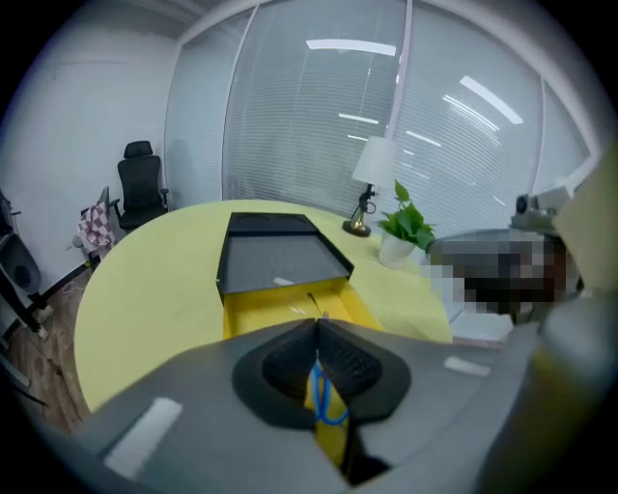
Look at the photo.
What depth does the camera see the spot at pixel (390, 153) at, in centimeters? 42.3
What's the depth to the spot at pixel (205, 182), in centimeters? 103.1
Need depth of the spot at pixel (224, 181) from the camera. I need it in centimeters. 98.1
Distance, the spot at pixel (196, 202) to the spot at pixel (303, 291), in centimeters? 151.3
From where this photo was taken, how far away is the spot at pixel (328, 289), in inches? 10.5
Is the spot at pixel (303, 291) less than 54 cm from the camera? yes
